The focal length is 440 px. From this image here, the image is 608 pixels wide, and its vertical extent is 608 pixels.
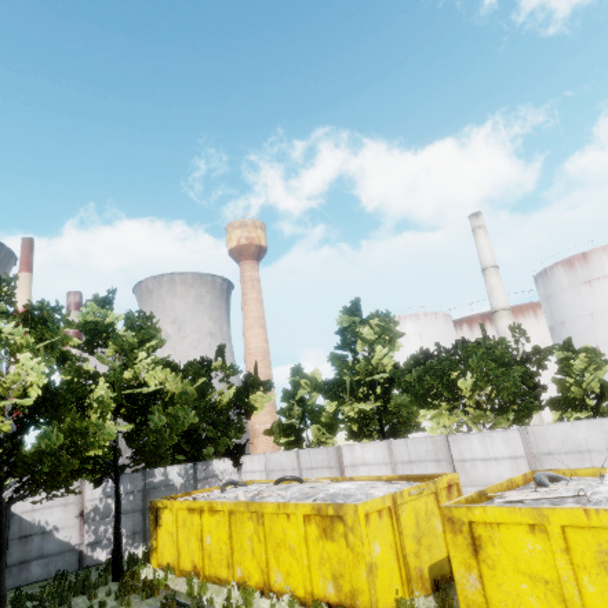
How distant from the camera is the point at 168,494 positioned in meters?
23.4

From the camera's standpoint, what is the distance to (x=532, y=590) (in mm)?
7978

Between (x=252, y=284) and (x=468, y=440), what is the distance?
63867 millimetres

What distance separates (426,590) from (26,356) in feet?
42.8

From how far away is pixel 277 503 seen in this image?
42.9 feet

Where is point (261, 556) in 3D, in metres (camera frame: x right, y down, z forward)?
(-1.26, 7.53, 13.35)

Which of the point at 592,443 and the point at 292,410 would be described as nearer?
the point at 592,443

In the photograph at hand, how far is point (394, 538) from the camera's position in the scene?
11.5 metres

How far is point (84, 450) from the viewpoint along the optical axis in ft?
45.9

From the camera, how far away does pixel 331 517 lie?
11575mm

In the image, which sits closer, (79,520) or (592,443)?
(592,443)

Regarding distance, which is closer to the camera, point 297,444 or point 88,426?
point 88,426

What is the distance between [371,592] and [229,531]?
583 cm

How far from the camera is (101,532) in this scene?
20.8 m

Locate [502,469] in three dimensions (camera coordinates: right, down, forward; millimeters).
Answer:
(6932, 5774, 15430)

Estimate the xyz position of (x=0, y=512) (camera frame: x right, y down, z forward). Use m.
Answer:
(-8.73, 6.00, 12.95)

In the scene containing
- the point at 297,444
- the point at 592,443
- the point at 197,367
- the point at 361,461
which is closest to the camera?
the point at 592,443

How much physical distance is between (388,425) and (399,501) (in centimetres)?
1166

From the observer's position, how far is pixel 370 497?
1274 cm

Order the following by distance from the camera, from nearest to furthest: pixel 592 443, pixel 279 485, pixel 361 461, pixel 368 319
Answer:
pixel 592 443 → pixel 279 485 → pixel 361 461 → pixel 368 319

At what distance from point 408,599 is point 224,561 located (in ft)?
21.5

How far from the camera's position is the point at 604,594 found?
7.21 metres

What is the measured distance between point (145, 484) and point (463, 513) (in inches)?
725
